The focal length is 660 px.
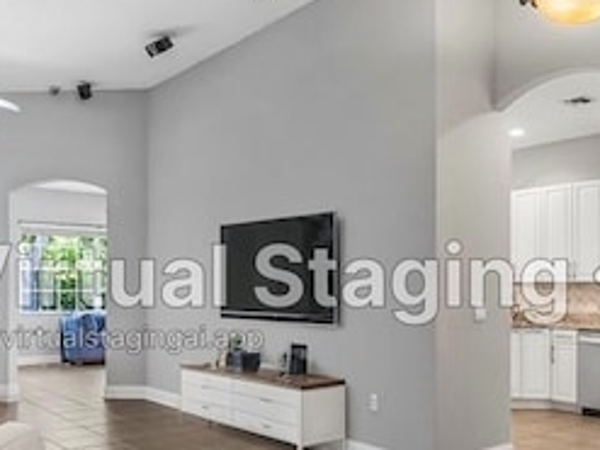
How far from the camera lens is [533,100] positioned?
6.02m

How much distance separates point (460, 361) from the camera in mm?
4467

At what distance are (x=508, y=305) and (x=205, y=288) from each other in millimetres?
3308

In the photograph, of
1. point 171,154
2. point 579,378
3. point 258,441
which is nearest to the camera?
point 258,441

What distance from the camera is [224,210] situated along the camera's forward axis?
21.8 feet

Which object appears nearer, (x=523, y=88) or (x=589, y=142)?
(x=523, y=88)

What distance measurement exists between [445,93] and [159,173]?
434cm

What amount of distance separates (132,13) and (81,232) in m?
6.56

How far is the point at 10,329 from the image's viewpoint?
8.04m

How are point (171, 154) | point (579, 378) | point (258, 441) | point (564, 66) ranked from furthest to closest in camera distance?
point (171, 154)
point (579, 378)
point (258, 441)
point (564, 66)

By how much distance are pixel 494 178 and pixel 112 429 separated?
4.03 metres

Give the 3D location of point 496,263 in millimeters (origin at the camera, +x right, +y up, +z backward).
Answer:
(1453, -297, -4771)

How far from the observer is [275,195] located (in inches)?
232

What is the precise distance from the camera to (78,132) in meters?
8.37

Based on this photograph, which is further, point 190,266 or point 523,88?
point 190,266

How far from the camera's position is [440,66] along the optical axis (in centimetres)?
453

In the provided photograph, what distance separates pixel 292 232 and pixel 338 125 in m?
0.95

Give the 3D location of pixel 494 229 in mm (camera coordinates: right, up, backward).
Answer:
(1430, -49, -4777)

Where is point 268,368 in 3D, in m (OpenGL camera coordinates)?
(-0.26, -1.28, -5.80)

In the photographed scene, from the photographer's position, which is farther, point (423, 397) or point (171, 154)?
point (171, 154)

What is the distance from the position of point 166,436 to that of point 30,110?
4.57m

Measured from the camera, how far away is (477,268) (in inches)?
182

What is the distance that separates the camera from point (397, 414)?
14.9 feet
